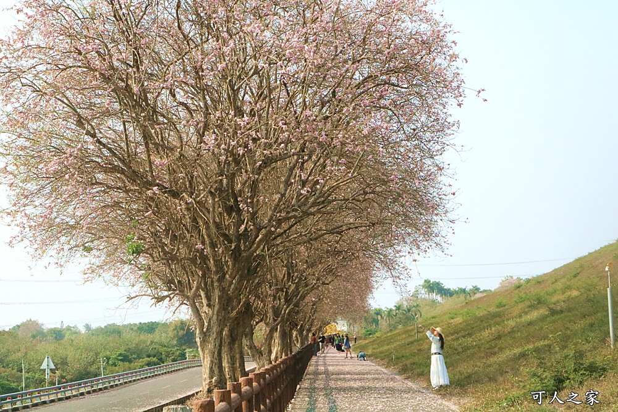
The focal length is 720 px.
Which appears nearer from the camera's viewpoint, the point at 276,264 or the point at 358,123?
the point at 358,123

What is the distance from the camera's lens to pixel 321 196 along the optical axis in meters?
16.2

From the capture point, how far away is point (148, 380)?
57.8 meters

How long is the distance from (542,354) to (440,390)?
3.11 metres

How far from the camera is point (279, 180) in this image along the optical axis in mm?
19094

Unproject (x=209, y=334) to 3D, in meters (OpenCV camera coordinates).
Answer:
(-2.31, 2.97, 16.75)

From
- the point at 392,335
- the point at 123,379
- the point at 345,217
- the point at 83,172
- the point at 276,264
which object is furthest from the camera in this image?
the point at 392,335

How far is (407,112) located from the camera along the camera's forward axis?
1500 cm

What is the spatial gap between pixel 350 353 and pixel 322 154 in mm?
48227

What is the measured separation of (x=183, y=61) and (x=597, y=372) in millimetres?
10384

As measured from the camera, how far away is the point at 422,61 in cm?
1465

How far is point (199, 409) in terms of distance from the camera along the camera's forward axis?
6.16 metres

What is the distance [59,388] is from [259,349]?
1315cm

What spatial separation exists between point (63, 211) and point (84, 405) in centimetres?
2213

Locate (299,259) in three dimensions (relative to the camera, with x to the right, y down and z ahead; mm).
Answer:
(-386, 2168, 29219)

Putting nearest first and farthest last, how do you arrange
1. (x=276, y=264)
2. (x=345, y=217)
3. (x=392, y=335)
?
(x=345, y=217) → (x=276, y=264) → (x=392, y=335)

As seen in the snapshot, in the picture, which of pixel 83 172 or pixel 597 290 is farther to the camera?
pixel 597 290

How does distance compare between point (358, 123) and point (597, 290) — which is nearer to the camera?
point (358, 123)

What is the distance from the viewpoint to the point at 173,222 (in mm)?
16688

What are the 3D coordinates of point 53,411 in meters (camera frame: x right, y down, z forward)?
(-11.09, 8.93, 31.44)

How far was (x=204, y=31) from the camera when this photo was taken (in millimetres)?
15281

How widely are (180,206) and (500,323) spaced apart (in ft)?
78.9

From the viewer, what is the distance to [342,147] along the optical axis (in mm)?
14523
